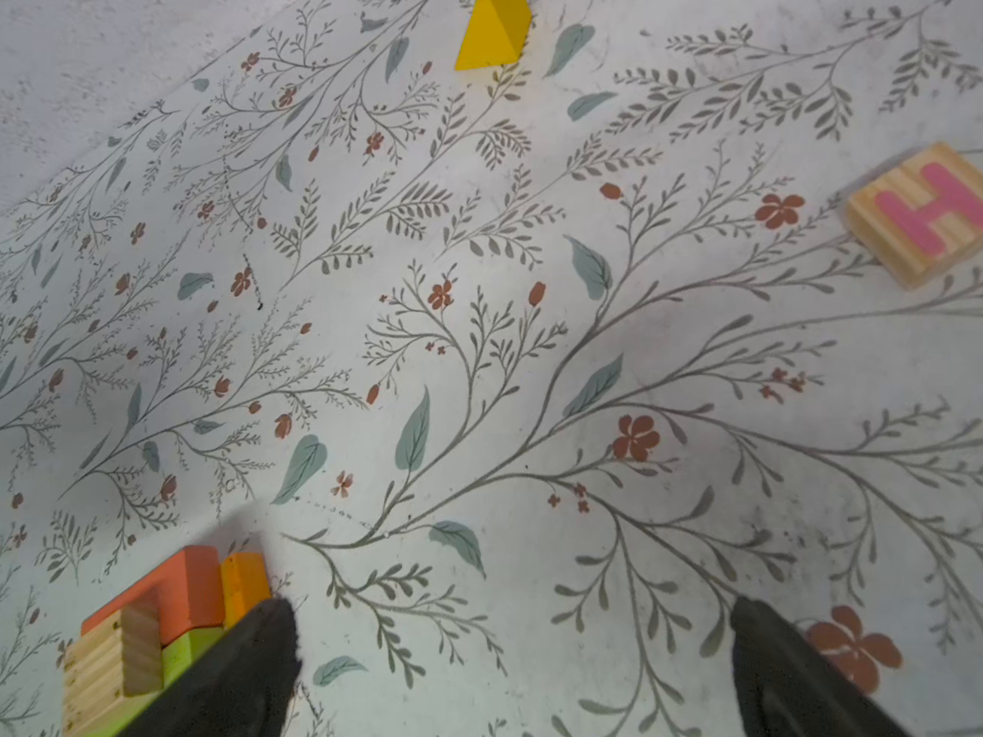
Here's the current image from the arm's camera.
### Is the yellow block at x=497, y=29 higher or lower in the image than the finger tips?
In the image, the yellow block at x=497, y=29 appears higher than the finger tips.

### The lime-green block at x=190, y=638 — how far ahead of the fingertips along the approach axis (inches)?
Close to 2.3 in.

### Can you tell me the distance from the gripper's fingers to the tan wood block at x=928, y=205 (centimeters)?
The tan wood block at x=928, y=205 is 15.7 cm away.

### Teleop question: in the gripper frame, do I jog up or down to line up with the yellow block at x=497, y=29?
To aim directly at the yellow block at x=497, y=29, the end effector must shift, in its own frame, up.

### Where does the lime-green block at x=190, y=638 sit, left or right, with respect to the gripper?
Left.

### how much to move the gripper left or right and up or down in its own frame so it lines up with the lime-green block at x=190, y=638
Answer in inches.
It's 4.6 in left and 3.4 in down in the gripper's frame.

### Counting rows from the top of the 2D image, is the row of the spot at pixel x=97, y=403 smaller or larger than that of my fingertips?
The row number is smaller for the spot at pixel x=97, y=403.

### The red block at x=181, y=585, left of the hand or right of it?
Confirmed: left.

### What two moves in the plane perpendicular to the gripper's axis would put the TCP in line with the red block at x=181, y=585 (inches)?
In the gripper's frame, pointing the fingers straight at the red block at x=181, y=585 calls for a shift of 5.0 in left and 3.1 in down.

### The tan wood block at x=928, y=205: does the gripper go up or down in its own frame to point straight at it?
For pointing at the tan wood block at x=928, y=205, the required vertical shift in the gripper's own frame is up.

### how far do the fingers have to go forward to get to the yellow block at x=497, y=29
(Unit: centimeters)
Around 22.4 cm to go.

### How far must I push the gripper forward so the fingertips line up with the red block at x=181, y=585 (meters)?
Around 0.074 m to go.

